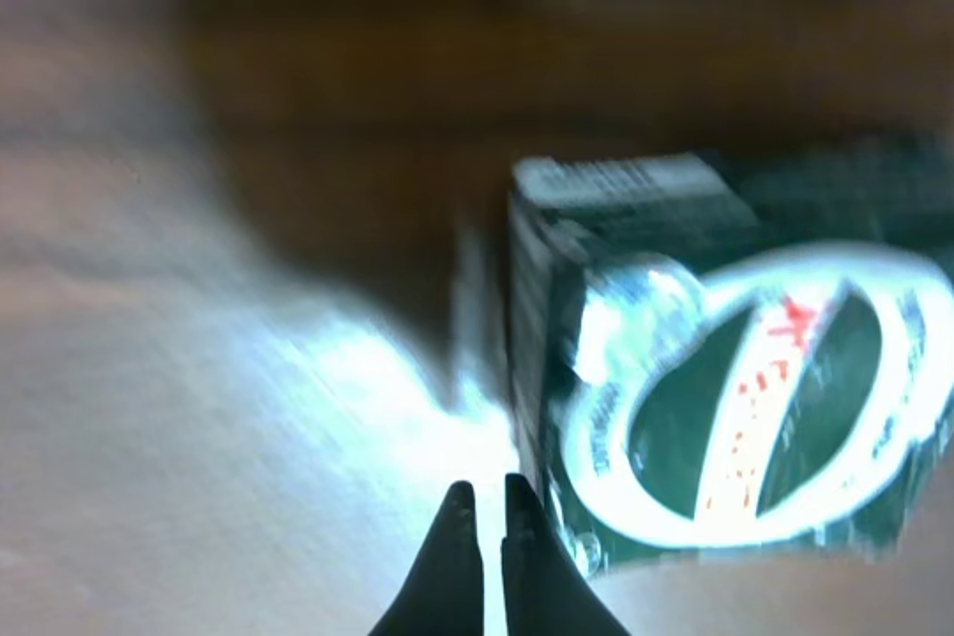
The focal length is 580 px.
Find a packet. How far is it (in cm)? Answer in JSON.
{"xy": [764, 306], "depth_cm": 6.9}
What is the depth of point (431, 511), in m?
0.119
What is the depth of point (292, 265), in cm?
8.6
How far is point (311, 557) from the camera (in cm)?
12.4
